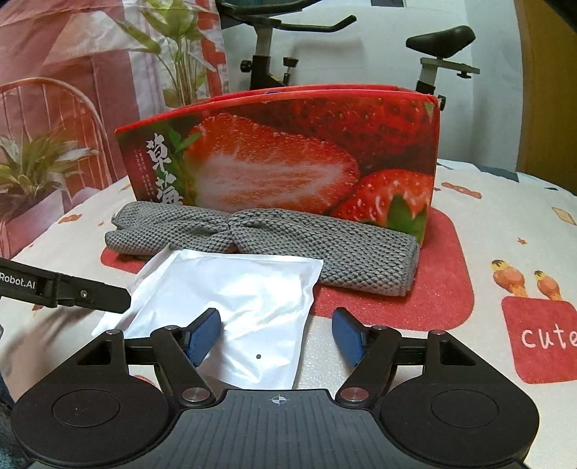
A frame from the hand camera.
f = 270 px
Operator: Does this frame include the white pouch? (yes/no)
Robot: Yes.
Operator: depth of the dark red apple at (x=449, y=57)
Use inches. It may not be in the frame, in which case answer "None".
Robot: None
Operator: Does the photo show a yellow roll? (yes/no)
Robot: No.
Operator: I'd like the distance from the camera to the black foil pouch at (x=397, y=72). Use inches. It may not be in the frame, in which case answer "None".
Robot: None
